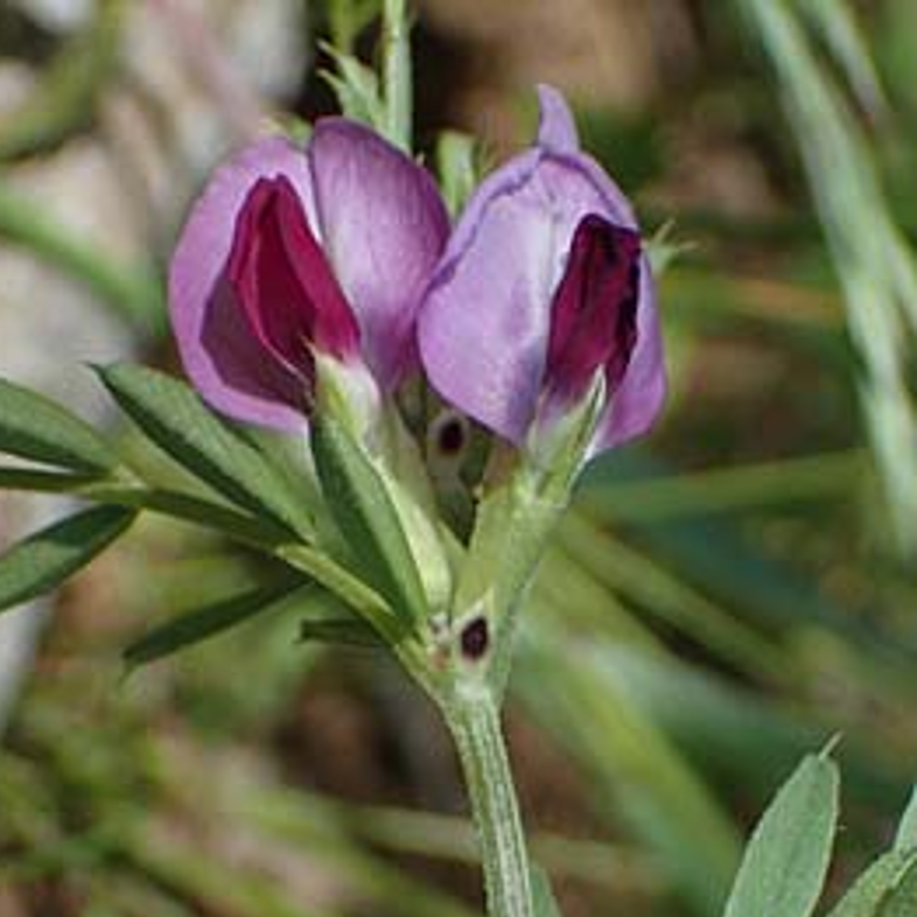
[request] What does the purple flower at x=544, y=295 measure across?
[reply] 1.2 centimetres
[request] What depth would a depth sensor at the camera report for the purple flower at x=544, y=295?
[reply] 24.8 centimetres
